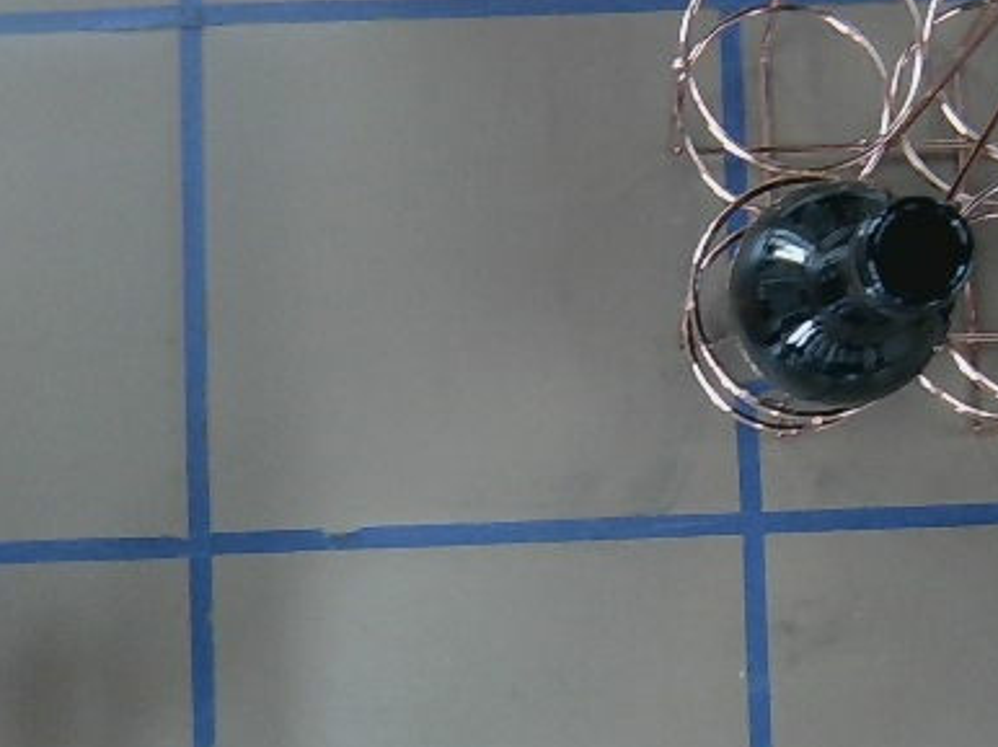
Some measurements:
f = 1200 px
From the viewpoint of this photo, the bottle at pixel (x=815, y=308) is 35.6 centimetres away.
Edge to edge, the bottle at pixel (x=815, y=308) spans 6.9 centimetres.
